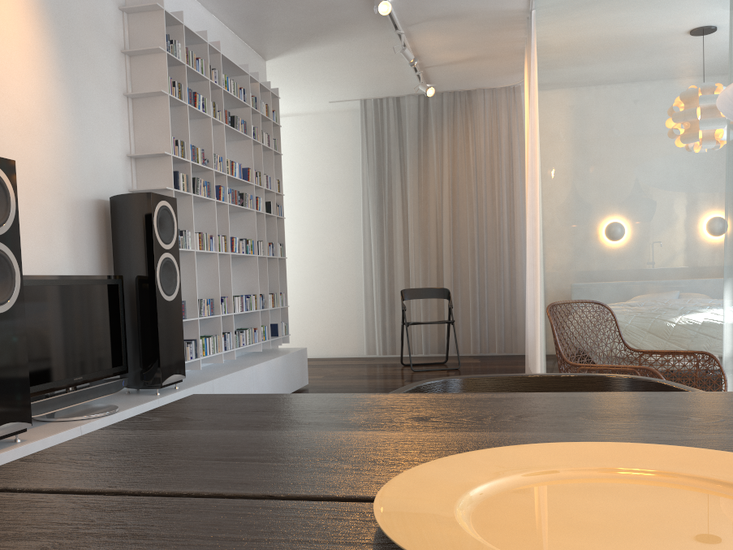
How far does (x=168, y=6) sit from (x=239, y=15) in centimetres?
82

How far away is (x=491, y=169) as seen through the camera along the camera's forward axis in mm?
7524

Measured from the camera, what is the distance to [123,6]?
158 inches

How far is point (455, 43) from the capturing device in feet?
19.9

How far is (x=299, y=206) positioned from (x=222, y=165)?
351 cm

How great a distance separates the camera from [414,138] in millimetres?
7672

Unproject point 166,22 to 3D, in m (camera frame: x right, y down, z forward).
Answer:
(-1.14, -1.43, 4.18)

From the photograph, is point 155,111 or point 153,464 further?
point 155,111

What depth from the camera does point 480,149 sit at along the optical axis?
24.5 feet

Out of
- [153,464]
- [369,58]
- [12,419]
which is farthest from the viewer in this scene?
[369,58]

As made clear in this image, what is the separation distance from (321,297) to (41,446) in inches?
224

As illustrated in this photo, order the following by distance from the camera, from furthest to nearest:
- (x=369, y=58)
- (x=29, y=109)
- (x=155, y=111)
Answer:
(x=369, y=58)
(x=155, y=111)
(x=29, y=109)

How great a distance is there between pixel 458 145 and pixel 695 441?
7.04 metres

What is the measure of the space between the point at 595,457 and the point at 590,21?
4.34 metres

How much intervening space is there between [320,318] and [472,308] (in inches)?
70.3

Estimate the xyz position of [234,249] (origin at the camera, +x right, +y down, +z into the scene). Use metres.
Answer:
(-0.89, -0.17, 4.87)

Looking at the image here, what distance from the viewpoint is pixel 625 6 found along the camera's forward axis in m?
4.42

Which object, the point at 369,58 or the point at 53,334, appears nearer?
the point at 53,334

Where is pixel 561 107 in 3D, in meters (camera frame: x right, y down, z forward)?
(1.19, -1.02, 4.49)

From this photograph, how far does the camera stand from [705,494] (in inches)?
21.5

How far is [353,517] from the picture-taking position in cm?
52

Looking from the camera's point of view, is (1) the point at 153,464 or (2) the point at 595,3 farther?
(2) the point at 595,3

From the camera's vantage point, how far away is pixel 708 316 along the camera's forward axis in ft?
14.2
